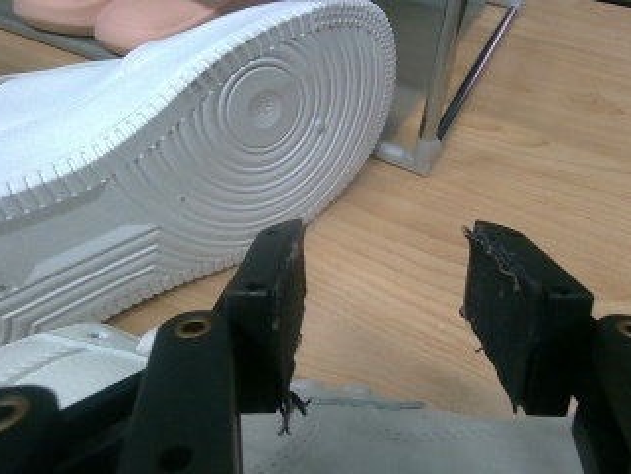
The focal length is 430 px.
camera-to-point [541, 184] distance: 25.5cm
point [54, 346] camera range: 16.1cm
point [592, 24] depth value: 38.0cm
